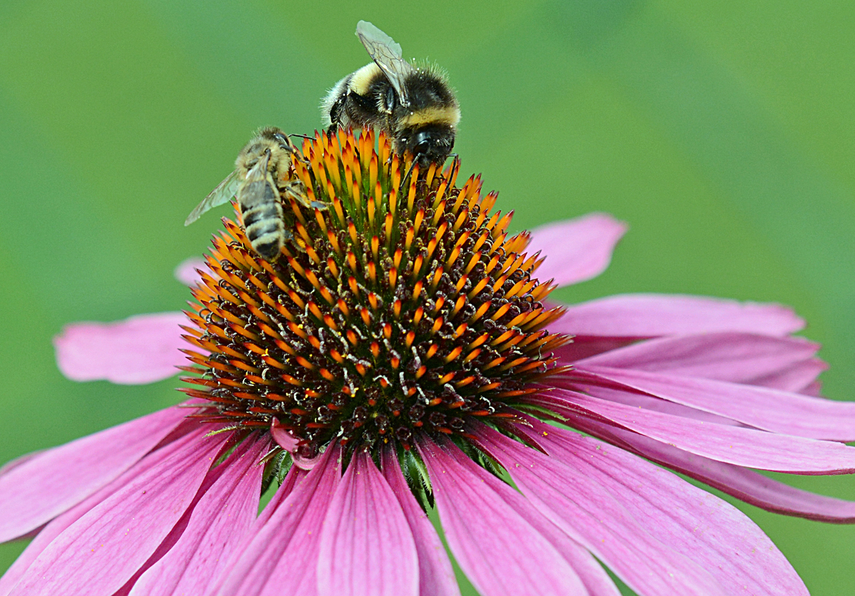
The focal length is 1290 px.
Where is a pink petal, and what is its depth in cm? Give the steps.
Location: (680, 514)
Edge pixels: (536, 421), (805, 594)
Size in pixels = sqrt((805 - 536)^2 + (594 - 421)^2) = 320 px
Actual size: about 2.8 cm
Depth = focal length * actual size / size in pixels = 1290 * 2.8 / 320 = 11.3 cm
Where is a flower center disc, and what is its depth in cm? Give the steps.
Location: (370, 305)
Edge pixels: (189, 339), (548, 284)
Size in pixels = sqrt((548 - 189)^2 + (339 - 284)^2) = 363 px
Actual size: about 3.6 cm
Depth = focal length * actual size / size in pixels = 1290 * 3.6 / 363 = 12.8 cm
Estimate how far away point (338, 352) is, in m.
0.123
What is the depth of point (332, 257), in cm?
12.7
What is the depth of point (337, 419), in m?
0.122
